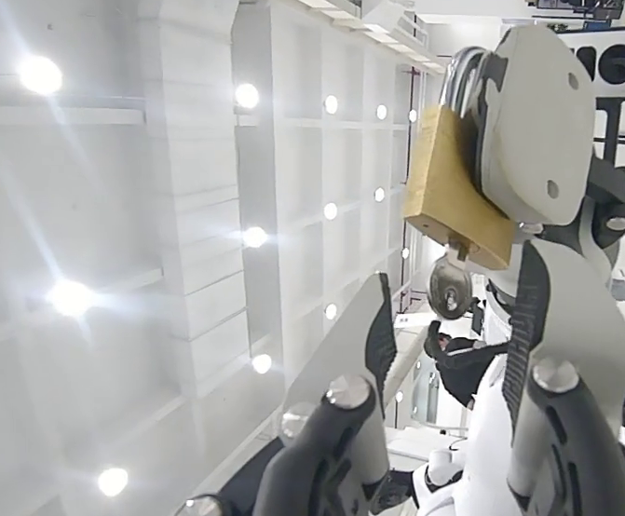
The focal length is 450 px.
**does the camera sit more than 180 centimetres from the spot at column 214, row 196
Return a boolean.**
true

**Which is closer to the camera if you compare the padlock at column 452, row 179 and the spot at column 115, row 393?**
the padlock at column 452, row 179

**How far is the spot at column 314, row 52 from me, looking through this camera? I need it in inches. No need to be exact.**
about 192 inches

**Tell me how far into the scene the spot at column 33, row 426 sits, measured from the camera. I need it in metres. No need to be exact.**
about 3.27 metres

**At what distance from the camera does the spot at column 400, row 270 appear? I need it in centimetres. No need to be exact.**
about 655 centimetres

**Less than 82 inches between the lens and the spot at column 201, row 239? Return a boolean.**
false

